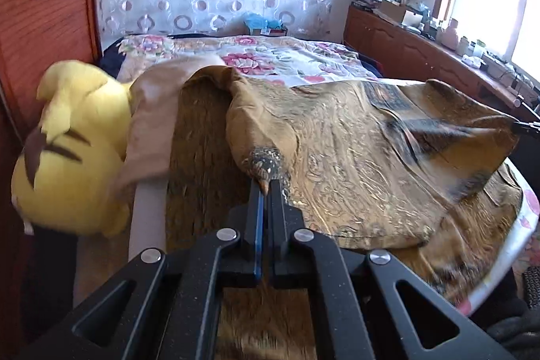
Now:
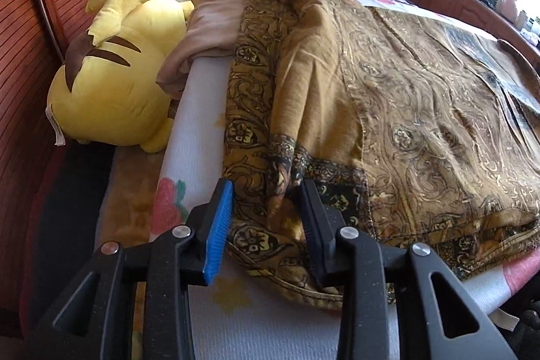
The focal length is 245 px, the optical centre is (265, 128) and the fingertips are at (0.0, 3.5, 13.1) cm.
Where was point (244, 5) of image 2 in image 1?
[178, 115]
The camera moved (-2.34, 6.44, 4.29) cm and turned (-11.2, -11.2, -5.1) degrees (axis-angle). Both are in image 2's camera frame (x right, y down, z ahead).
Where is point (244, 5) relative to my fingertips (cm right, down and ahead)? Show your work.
Match in image 1: (178, 115)
Lens distortion: too large to triangulate
Depth by eye ≈ 22.4 cm
Right of the camera ≈ -2.1 cm
Down from the camera ≈ -12.4 cm
Offset = (right, down, depth) - fingertips = (-2.1, -12.4, 22.4) - (0.0, 3.5, 13.1) = (-2.1, -15.9, 9.3) cm
Between the fingers? no
